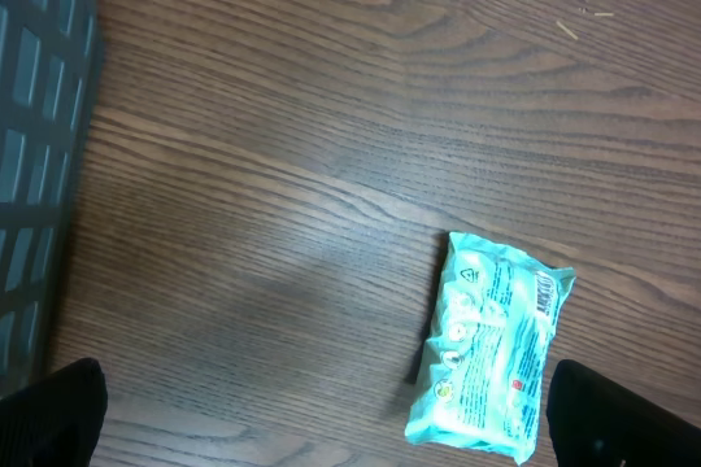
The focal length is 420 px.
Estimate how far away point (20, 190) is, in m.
0.184
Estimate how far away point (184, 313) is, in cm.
25.8
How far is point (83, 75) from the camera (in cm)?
22.9
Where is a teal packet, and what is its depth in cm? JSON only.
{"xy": [505, 292], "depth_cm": 25.0}
